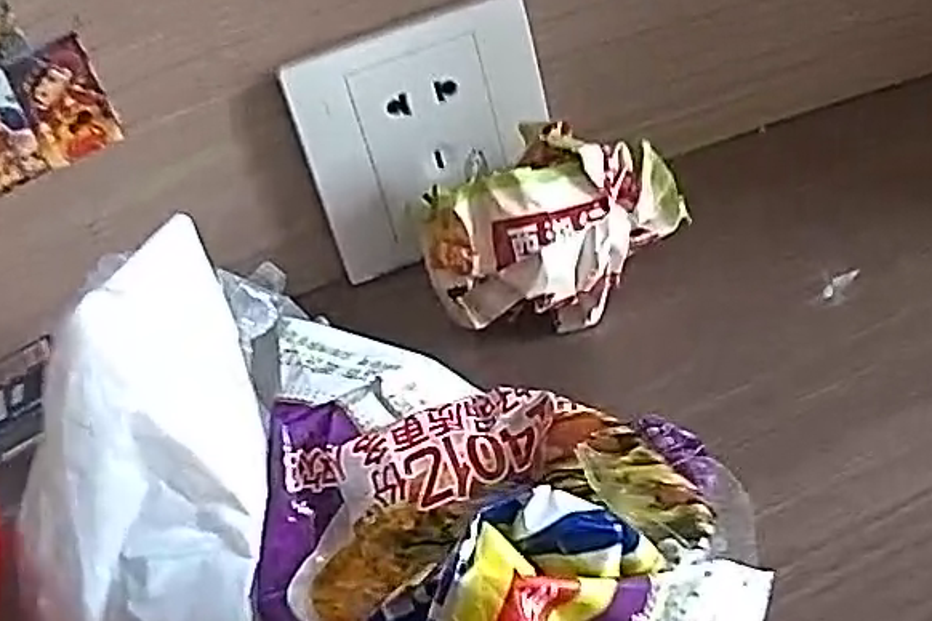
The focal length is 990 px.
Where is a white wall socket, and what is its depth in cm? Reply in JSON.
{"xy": [425, 104], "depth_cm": 31.7}
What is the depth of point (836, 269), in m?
0.296
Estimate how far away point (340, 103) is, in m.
0.307
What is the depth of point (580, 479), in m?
0.165
